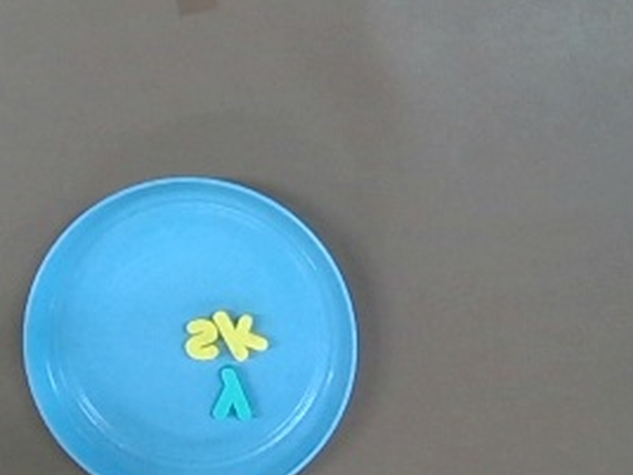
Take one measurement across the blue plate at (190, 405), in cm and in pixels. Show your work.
Real span ≈ 19.6 cm
Edges: (24, 342), (355, 342)
Apparent span = 355 - 24 = 331 px
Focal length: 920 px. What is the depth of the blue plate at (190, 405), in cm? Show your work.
Depth = focal length · real span / apparent span = 920 · 19.6 / 331 = 54.5 cm
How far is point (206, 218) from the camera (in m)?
0.549
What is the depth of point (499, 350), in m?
0.548
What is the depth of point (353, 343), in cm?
53.1
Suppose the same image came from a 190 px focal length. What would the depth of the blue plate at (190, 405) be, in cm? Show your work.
Depth = focal length · real span / apparent span = 190 · 19.6 / 331 = 11.3 cm
